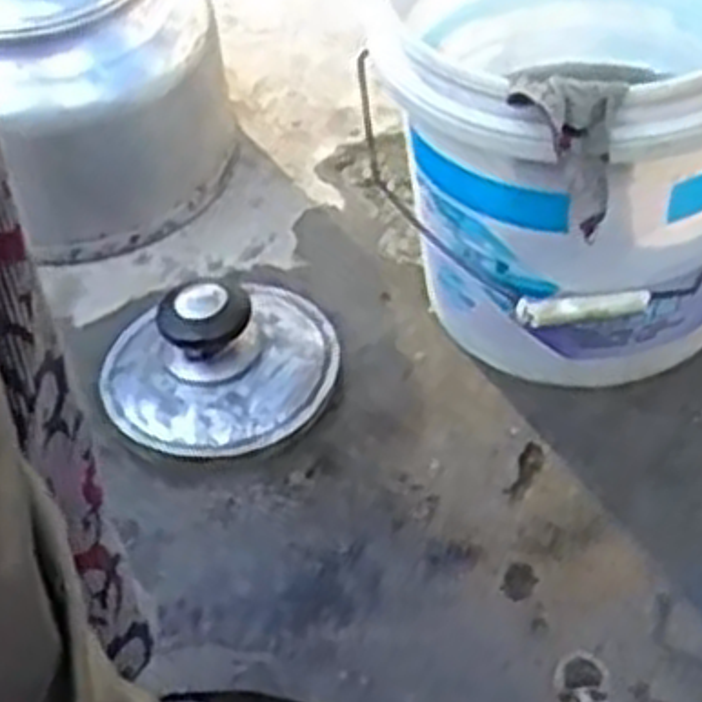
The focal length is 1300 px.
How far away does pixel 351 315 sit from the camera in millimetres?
784

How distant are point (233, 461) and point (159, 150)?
21.9 cm

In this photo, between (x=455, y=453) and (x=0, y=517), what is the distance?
45.1 cm

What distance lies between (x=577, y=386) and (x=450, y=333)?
0.273 feet

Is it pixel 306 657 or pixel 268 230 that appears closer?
pixel 306 657

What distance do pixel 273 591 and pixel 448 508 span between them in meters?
0.101

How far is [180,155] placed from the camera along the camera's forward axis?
2.697ft

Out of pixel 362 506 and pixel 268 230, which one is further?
pixel 268 230

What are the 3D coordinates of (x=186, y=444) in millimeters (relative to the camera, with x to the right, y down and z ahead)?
(-89, 51, 708)

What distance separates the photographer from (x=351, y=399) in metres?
0.735

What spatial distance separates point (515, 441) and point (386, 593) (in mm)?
118

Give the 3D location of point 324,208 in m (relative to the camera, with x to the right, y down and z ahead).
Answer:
(-0.017, -0.093, 0.860)

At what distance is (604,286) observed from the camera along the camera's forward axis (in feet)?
2.151

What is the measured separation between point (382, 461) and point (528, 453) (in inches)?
3.09

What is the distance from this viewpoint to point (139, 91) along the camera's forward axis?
802 mm

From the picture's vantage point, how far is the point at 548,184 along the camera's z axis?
0.614 meters

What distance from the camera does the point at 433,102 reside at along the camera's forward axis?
622mm

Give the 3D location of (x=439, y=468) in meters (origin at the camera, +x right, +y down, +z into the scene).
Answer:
(0.048, 0.063, 0.694)

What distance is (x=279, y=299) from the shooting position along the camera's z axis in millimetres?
771

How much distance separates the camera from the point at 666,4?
744 mm
